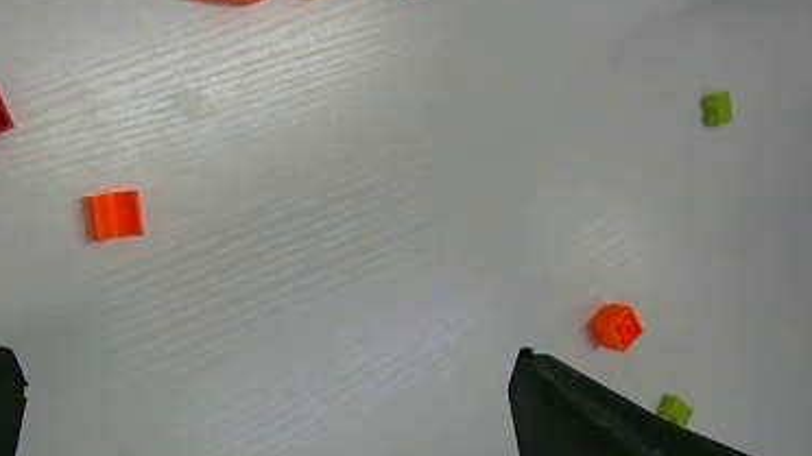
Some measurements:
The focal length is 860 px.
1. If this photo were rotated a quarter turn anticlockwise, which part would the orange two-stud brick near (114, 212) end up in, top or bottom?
bottom
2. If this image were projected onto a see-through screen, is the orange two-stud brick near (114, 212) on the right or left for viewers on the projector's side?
left
